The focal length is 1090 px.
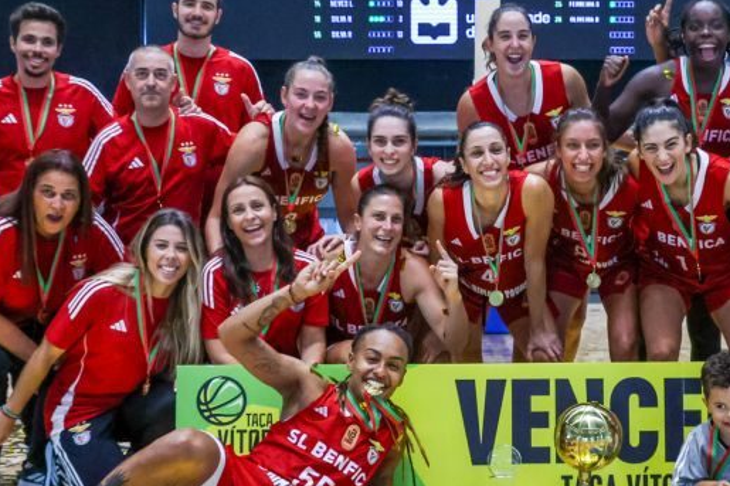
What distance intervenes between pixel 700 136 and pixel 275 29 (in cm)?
580

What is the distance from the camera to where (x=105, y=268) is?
4029mm

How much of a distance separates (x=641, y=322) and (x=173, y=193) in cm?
188

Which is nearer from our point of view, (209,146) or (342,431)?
(342,431)

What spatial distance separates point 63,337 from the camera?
355cm

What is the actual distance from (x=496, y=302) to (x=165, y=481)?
153cm

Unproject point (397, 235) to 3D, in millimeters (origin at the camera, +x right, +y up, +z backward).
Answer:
(114, 26, -3740)

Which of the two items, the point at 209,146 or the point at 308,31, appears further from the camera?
the point at 308,31

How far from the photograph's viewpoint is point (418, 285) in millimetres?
3741

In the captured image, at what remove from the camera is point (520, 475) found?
349cm

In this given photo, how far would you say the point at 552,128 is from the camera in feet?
14.6

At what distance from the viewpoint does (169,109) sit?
429 centimetres

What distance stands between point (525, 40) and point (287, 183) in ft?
3.66

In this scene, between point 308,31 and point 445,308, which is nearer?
point 445,308

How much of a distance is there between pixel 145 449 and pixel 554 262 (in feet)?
6.17

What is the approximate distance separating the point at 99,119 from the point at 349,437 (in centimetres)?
198

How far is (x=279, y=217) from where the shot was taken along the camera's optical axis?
394cm

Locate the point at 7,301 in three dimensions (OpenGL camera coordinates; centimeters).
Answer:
(-122, -20, -388)

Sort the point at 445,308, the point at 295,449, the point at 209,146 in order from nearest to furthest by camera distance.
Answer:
the point at 295,449 < the point at 445,308 < the point at 209,146

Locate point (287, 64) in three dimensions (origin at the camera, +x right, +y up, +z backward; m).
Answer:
(-0.71, 1.63, -9.92)

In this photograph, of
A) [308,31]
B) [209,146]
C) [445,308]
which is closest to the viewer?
[445,308]

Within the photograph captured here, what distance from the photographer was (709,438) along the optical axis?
3.20m

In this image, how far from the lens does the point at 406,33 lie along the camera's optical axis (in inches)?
367
